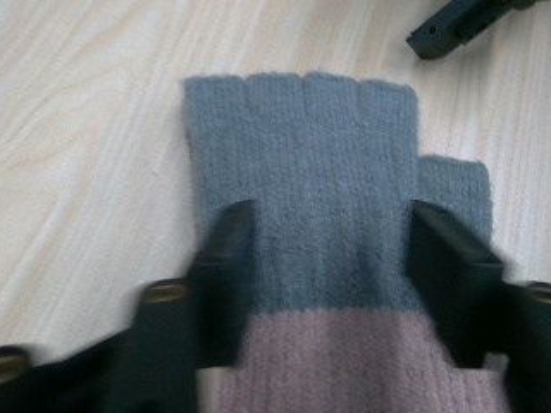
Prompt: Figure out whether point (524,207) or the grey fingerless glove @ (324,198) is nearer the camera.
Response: grey fingerless glove @ (324,198)

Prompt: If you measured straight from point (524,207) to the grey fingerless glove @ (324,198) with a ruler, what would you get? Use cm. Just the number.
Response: 9.2

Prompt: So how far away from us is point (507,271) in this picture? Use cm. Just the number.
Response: 6.7

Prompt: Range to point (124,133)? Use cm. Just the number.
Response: 16.2

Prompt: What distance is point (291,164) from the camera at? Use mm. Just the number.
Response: 138

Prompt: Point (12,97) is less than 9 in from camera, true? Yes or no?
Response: yes

